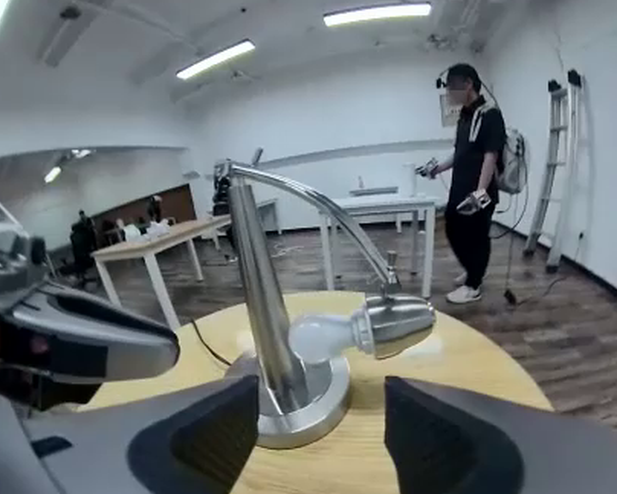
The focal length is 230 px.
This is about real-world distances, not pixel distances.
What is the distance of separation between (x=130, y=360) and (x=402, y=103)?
4362 mm

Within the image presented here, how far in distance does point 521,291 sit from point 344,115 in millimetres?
3631

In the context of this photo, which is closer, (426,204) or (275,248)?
(426,204)

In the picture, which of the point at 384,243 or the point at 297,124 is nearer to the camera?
the point at 384,243

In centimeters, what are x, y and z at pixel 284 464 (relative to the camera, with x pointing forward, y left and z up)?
(15.5, 2.3, -19.2)

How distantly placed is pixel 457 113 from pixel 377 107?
130.2 cm

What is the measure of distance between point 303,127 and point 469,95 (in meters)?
3.28

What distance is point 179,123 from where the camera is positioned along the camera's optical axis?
4.25 metres

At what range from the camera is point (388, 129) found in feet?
11.63

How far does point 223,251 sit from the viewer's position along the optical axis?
398.3cm

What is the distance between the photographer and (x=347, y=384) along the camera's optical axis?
0.20 meters

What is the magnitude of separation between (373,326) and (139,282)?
3995 millimetres

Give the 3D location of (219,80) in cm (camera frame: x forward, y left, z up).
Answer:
(367.0, 165.2, 309.2)

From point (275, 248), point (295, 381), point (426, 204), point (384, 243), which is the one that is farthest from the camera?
point (275, 248)

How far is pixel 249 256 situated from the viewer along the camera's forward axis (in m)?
0.19

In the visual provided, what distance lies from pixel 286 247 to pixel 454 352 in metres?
3.53

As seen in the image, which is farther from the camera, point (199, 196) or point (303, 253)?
point (199, 196)

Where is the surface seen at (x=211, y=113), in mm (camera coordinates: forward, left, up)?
(4329, 2021, 2792)

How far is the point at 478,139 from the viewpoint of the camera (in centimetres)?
112.0

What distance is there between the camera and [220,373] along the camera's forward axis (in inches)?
10.91

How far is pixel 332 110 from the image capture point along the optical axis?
3726 millimetres

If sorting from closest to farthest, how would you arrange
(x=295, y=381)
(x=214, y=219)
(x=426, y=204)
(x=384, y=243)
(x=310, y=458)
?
(x=310, y=458), (x=295, y=381), (x=426, y=204), (x=214, y=219), (x=384, y=243)

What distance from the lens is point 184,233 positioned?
5.395ft
